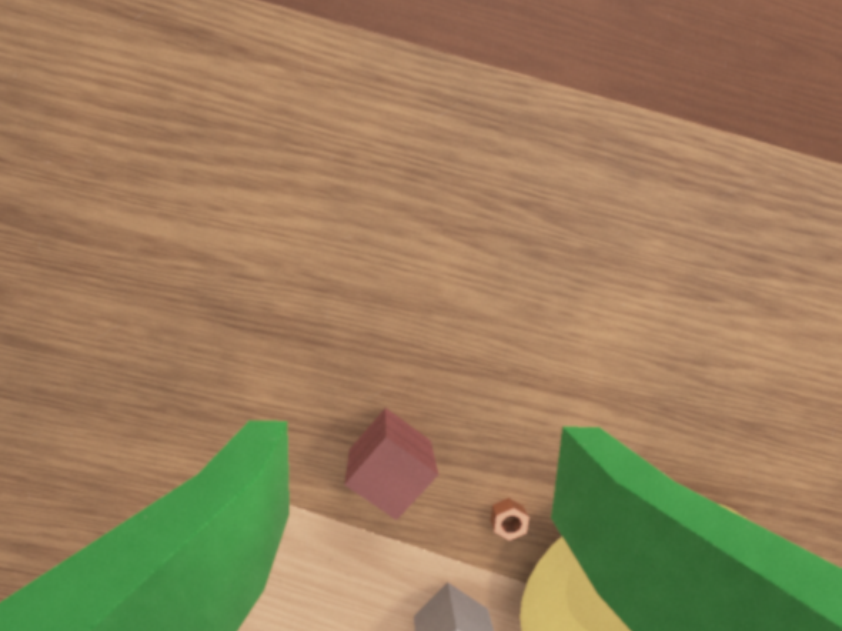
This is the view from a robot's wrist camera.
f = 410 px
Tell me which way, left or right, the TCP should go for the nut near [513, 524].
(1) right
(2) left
1
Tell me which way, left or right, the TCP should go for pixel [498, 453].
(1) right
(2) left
1
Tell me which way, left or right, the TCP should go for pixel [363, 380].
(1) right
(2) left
2
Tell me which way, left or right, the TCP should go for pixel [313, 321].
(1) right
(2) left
2
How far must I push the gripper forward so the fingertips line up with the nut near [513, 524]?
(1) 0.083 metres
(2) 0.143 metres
2
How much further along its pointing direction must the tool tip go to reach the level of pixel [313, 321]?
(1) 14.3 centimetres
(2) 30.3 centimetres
1
